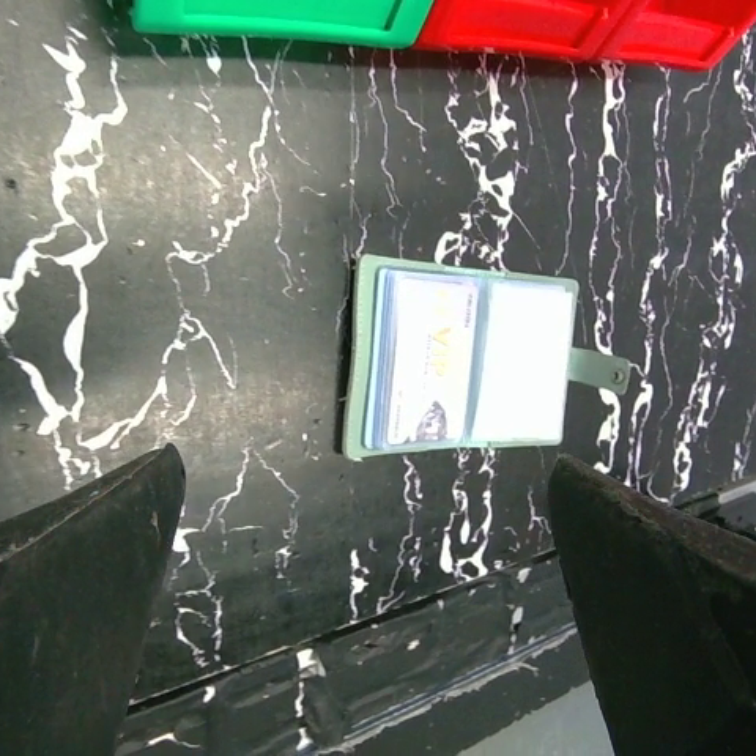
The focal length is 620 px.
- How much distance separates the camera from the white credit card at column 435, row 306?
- 12.8 inches.
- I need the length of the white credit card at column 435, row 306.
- 3.5 inches.
